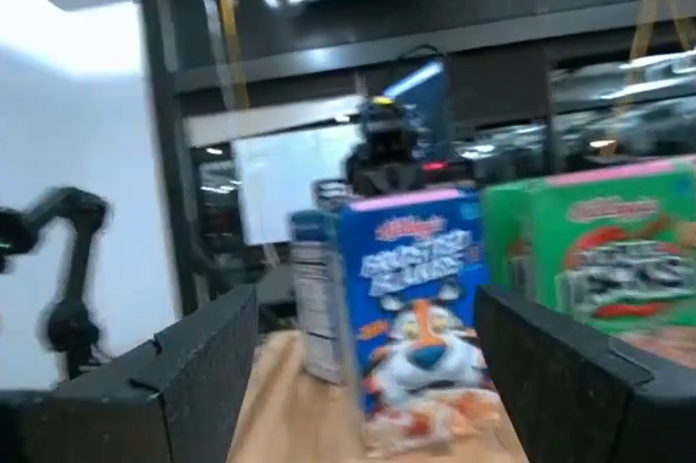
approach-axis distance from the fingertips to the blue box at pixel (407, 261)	8.6 cm.
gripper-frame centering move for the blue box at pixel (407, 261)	Right: 2.6 cm, down: 3.0 cm.
